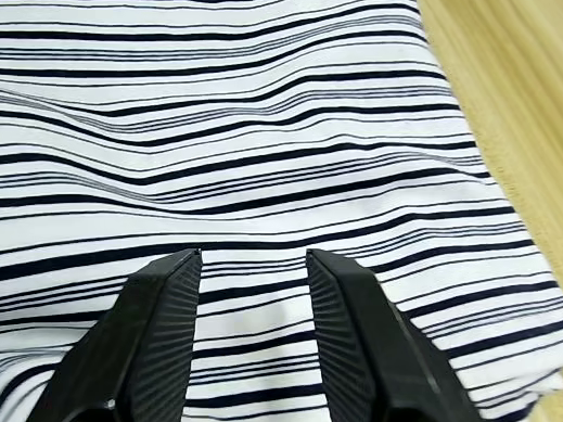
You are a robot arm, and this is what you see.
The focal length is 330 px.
Could you tell me how far apart the point at x=276, y=385 and the striped cloth located at x=238, y=119 really are? Answer: ~11.8 cm
Find the depth of the striped cloth located at x=238, y=119. Answer: ~16.2 cm
Please determine how far apart the point at x=221, y=138 and the point at x=59, y=192 are. Answer: ~7.2 cm
Camera distance of the point at x=59, y=192? Answer: ~12.5 cm
What distance is the point at x=276, y=385 from the camera at? Answer: ~11.5 cm
Depth estimate for the point at x=11, y=248, please. Answer: ~11.1 cm
